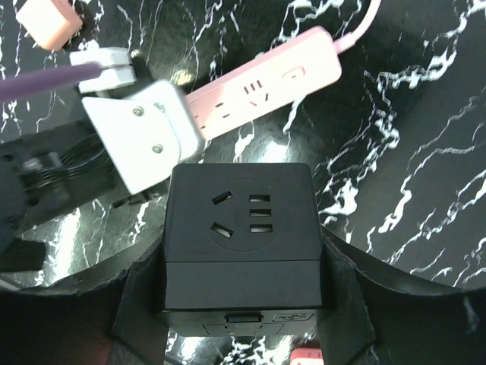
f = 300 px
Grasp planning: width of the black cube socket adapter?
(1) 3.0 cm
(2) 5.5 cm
(2)
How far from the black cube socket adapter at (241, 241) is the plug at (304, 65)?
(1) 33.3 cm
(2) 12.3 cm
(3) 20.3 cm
(3)
